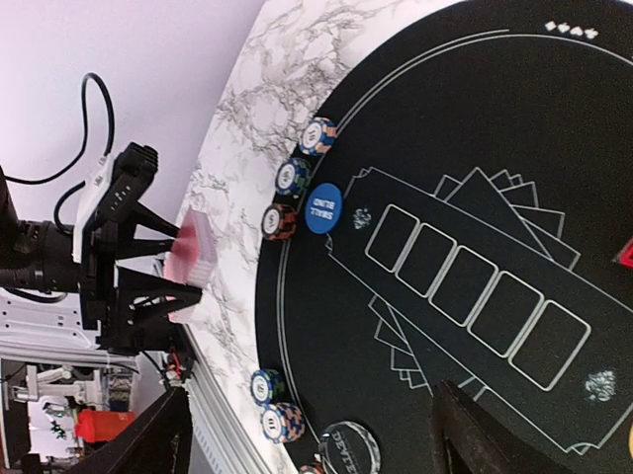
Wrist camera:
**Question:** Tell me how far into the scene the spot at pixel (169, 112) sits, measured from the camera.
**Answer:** 60.2 cm.

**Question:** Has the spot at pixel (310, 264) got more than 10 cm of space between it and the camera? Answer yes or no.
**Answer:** Yes

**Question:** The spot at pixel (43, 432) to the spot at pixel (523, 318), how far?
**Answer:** The distance is about 386.9 cm.

